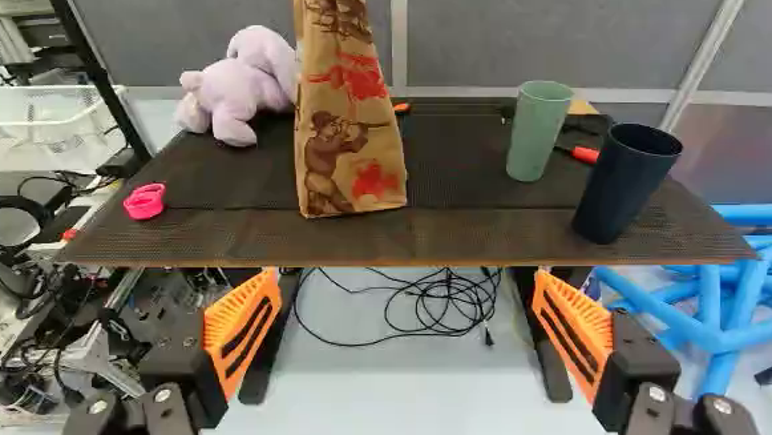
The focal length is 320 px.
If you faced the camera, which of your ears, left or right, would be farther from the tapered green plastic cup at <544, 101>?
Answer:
right
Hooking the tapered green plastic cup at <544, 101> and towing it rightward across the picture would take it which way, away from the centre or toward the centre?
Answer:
away from the centre
